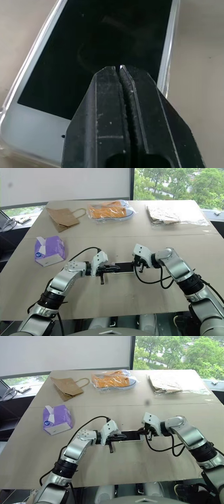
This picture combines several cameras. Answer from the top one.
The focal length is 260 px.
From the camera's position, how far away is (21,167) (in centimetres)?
9.2

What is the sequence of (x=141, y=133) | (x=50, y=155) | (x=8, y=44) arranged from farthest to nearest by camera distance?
(x=8, y=44), (x=50, y=155), (x=141, y=133)

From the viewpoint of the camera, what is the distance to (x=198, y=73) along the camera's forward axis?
0.124m

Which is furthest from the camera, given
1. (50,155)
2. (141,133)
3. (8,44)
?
(8,44)

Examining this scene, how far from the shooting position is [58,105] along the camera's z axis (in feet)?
0.318

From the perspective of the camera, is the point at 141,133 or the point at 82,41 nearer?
the point at 141,133

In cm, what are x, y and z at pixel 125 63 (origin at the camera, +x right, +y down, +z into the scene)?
(0.6, -0.9, 11.3)

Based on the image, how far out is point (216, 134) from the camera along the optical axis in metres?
0.110

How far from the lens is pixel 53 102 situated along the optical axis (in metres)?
0.097

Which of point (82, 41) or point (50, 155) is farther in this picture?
point (82, 41)

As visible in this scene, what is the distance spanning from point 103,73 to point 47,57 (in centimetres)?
3.2

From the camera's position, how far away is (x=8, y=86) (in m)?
0.105

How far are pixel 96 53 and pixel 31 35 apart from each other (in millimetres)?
33

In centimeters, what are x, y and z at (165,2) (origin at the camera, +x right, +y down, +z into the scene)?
(2.8, -4.2, 13.3)

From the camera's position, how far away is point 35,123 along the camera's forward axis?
92 mm

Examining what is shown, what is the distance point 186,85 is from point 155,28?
0.030m

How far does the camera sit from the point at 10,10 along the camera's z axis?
0.406 ft

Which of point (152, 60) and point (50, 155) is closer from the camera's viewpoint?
point (50, 155)

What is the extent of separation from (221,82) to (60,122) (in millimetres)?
77

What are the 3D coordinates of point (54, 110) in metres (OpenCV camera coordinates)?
(-0.021, 0.010, 0.095)

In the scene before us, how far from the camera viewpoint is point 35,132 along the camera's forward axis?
0.295 feet

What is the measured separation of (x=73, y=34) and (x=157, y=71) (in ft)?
0.133
